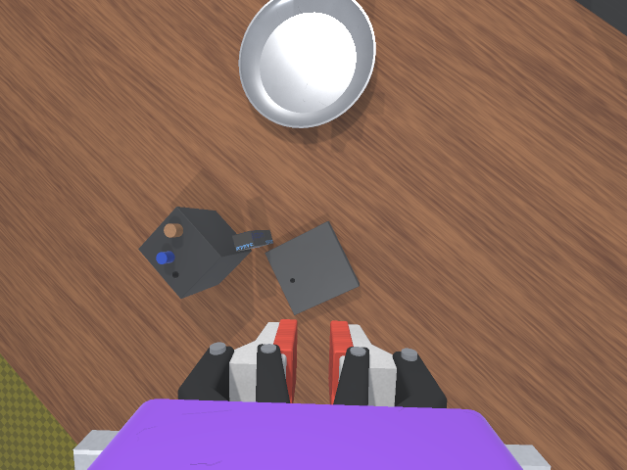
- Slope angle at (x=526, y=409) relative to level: 0 degrees
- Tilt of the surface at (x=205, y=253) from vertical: 90 degrees
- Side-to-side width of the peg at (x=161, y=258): 10 mm
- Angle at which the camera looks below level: 79 degrees
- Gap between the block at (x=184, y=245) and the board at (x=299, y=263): 19 mm
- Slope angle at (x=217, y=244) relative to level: 89 degrees
